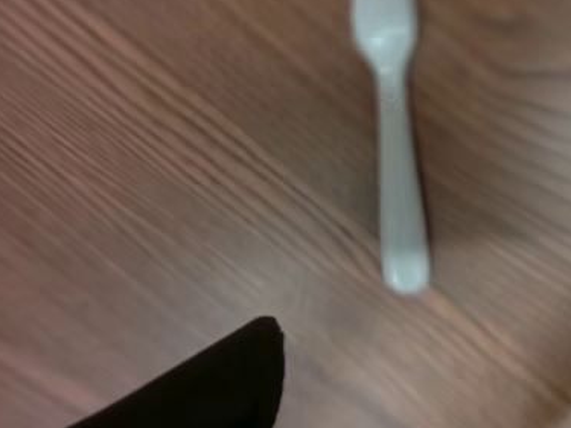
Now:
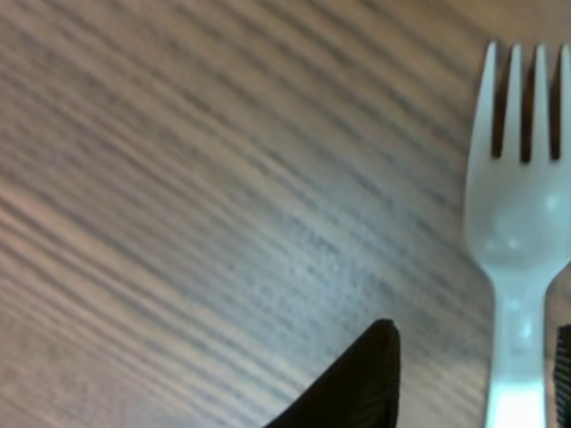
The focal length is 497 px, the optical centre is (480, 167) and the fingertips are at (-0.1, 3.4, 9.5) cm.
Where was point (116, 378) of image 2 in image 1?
[128, 146]
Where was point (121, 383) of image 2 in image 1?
[131, 150]
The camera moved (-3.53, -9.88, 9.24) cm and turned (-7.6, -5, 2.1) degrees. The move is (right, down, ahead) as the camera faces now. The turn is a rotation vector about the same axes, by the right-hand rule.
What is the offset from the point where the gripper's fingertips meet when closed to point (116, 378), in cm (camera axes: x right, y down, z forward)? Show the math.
Match in image 1: (128, 146)
Lens distortion: small
Corrected for the turn = (128, 146) rotated by (7.6, 5, -2.1) degrees = (184, 94)
Shift in y = 94 - 378 = -284 px
Pixels from centre = 94 - 167 = -73 px
Depth = (focal length * move down - pixels from centre * move ahead) / shift = (497 * (-9.88) - (-73) * 9.24) / (-284) = (-4910.36 - (-674.52)) / (-284) = -4235.84 / (-284) = 14.9 cm
Right of the camera: about -11.1 cm
Down from the camera: about 6.4 cm
From the fingertips = (right, down, depth) - fingertips = (-11.1, 6.4, 14.9) - (-0.1, 3.4, 9.5) = (-11.0, 3.0, 5.4) cm
Between the fingers? no
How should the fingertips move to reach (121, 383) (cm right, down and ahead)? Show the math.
Match in image 1: (131, 150)
Lens distortion: small
Corrected for the turn = (131, 150) rotated by (7.6, 5, -2.1) degrees = (187, 98)
Shift in y = 98 - 383 = -285 px
Pixels from centre = 98 - 167 = -69 px
Depth = (focal length * move down - pixels from centre * move ahead) / shift = (497 * (-9.88) - (-69) * 9.24) / (-285) = (-4910.36 - (-637.56)) / (-285) = -4272.8 / (-285) = 15.0 cm
Right of the camera: about -11.0 cm
Down from the camera: about 6.6 cm
From the fingertips = (right, down, depth) - fingertips = (-11.0, 6.6, 15.0) - (-0.1, 3.4, 9.5) = (-10.9, 3.2, 5.5) cm
Between the fingers? no
